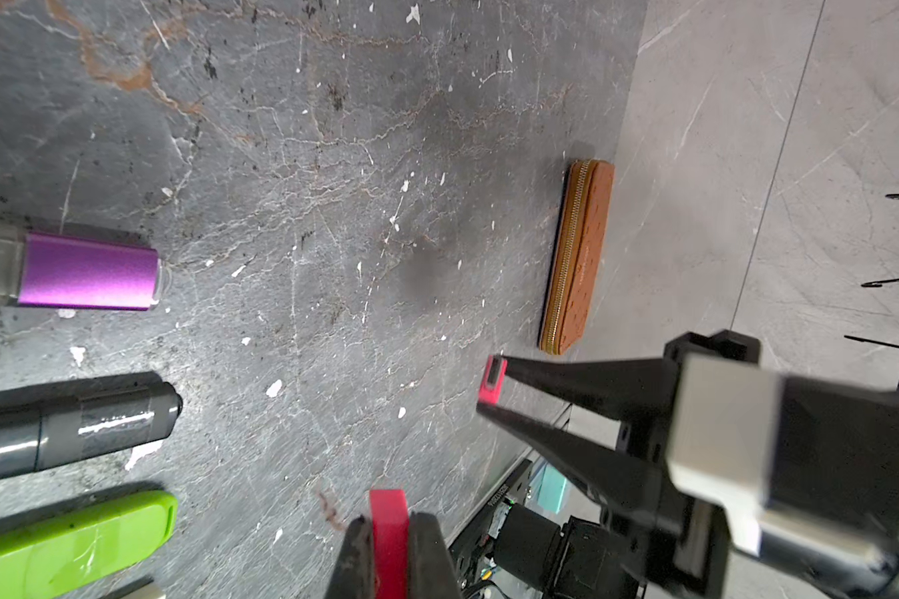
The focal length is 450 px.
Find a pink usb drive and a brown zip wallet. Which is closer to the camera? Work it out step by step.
Pink usb drive: at (36, 269), depth ~ 10.5 cm
Brown zip wallet: at (583, 221), depth ~ 44.5 cm
Compare the depths: 10.5 < 44.5
Answer: pink usb drive
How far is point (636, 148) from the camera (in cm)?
65.8
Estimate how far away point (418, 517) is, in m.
0.09
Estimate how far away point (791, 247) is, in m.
0.57
